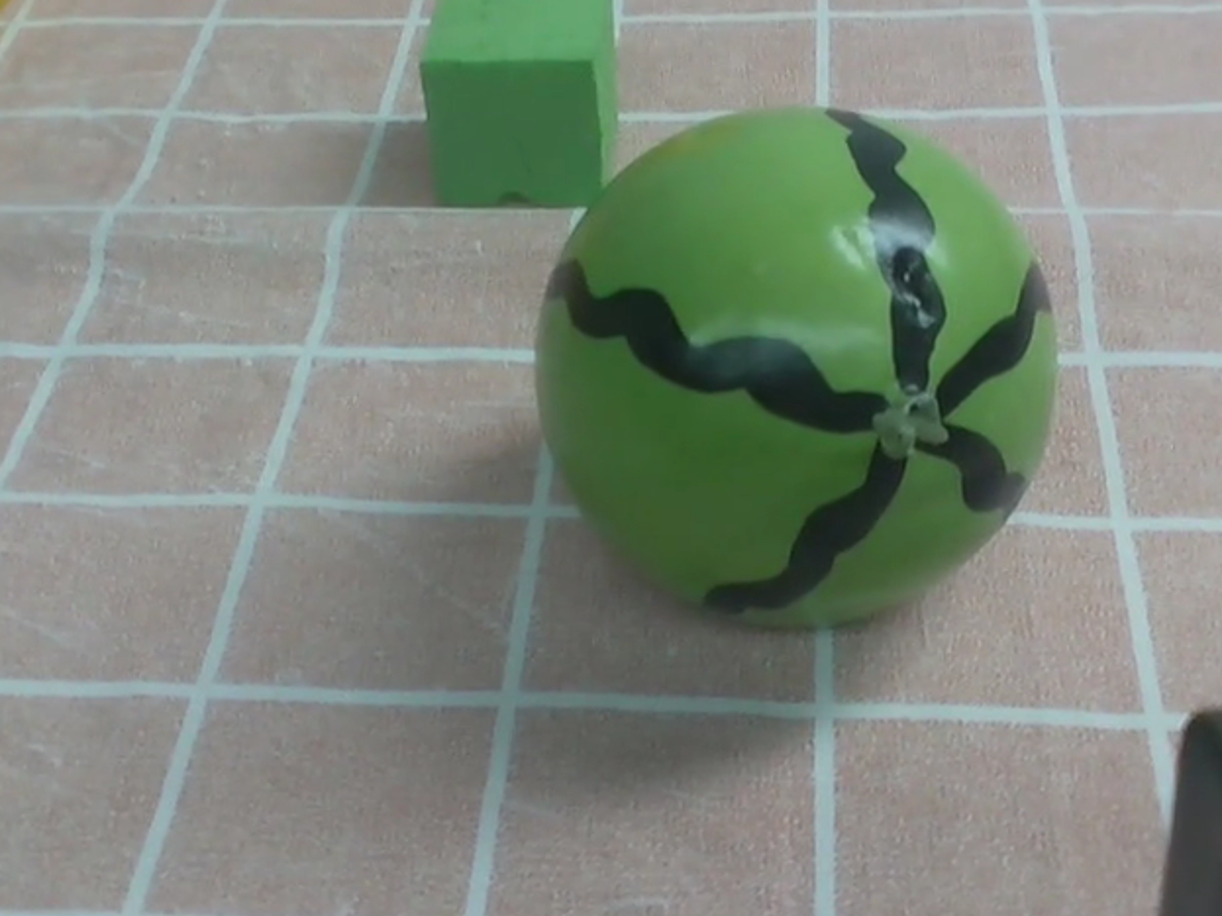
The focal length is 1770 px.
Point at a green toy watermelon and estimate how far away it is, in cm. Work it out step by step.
Pixel: (795, 316)
Edges: (613, 180), (979, 547)
Size in pixels = √((979 - 613)² + (547 - 180)²) = 518 px
Actual size ≈ 7.2 cm
Depth = focal length × actual size / size in pixels = 1770 × 7.2 / 518 = 24.6 cm
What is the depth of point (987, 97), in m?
0.378
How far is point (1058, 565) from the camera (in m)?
0.284
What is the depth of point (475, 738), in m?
0.266
